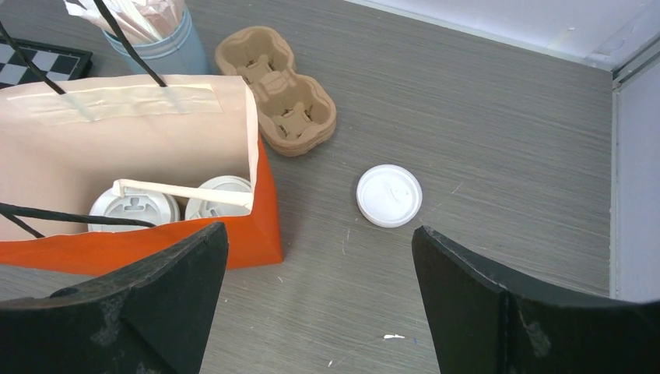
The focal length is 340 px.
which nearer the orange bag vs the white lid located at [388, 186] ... The orange bag.
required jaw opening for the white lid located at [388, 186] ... 9.2 centimetres.
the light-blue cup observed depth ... 43.3 centimetres.
